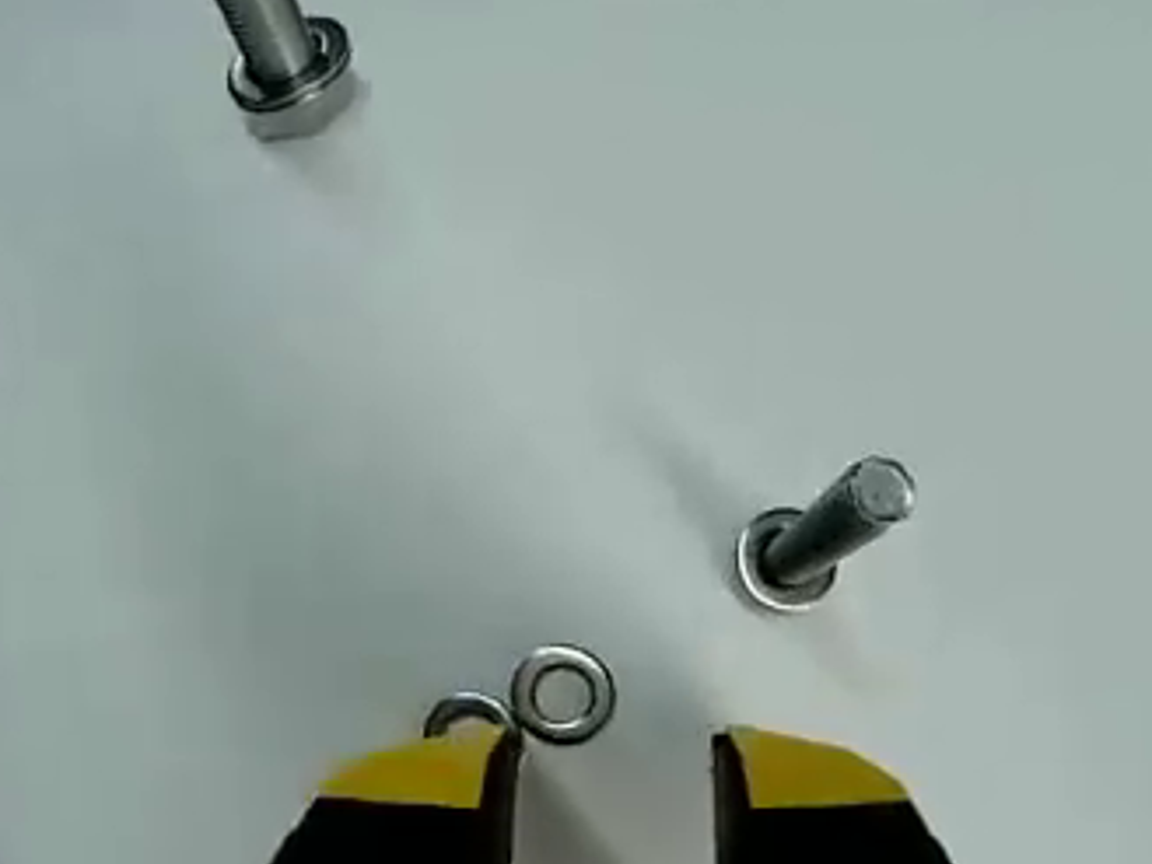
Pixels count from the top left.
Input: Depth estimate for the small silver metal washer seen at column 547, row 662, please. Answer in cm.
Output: Around 13.7 cm.
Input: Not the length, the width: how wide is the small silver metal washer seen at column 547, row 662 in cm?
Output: My estimate is 2.0 cm.
